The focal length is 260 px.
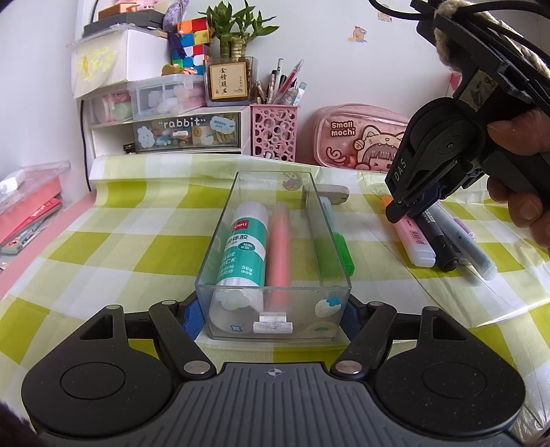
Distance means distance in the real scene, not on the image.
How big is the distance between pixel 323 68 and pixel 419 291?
385 mm

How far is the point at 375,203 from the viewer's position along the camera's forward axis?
11.58 inches

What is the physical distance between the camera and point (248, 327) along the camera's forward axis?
123 mm

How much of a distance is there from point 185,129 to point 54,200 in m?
0.40

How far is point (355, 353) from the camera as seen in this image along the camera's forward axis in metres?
0.07

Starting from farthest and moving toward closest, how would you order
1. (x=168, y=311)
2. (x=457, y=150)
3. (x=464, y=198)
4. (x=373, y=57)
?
(x=373, y=57)
(x=464, y=198)
(x=457, y=150)
(x=168, y=311)

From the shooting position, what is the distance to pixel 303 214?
256 millimetres

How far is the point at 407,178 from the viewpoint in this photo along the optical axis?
14.2cm

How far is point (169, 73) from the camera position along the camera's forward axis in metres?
0.27

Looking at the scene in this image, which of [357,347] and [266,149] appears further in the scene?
[266,149]

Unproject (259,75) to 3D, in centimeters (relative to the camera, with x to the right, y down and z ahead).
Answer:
(-2.6, -26.6, 38.0)

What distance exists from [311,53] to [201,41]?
184 millimetres

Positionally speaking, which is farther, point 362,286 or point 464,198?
point 464,198

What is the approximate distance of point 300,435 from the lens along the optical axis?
39 millimetres

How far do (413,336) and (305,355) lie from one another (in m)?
0.06

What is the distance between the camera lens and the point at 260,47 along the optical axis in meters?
0.35

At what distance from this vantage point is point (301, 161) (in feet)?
1.36

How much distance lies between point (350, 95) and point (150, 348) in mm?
459

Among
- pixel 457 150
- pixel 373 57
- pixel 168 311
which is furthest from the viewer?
pixel 373 57

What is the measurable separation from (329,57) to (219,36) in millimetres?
188

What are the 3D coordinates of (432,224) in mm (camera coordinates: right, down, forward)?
(151, -7, 212)

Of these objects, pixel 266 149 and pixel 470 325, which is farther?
pixel 266 149

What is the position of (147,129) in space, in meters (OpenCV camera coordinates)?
(-0.161, -0.131, 0.282)
